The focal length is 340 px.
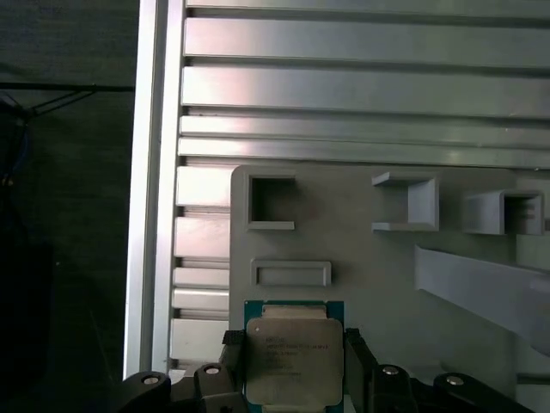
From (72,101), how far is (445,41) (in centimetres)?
112.1

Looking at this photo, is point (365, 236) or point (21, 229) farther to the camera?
point (21, 229)

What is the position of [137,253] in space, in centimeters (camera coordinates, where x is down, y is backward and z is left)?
(3.4, -26.8, 10.7)

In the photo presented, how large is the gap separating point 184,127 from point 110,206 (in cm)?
97.9

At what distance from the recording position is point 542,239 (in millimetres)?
263

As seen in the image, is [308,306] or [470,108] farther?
[470,108]

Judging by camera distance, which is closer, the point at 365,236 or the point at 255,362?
the point at 255,362

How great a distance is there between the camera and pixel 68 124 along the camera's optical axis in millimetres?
1143

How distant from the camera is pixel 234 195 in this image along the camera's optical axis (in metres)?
0.262

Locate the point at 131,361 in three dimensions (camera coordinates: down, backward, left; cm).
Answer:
(11.9, -26.6, 11.1)

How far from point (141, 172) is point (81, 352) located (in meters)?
1.113

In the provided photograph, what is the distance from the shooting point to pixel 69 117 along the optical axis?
1.144 m

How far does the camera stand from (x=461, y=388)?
0.102 metres

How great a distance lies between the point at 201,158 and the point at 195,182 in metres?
0.020

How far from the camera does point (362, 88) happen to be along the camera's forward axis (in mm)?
268

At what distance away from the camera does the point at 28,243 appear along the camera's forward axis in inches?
42.20

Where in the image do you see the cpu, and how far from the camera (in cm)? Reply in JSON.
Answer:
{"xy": [292, 360], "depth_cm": 14.8}

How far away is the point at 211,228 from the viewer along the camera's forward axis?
268 mm
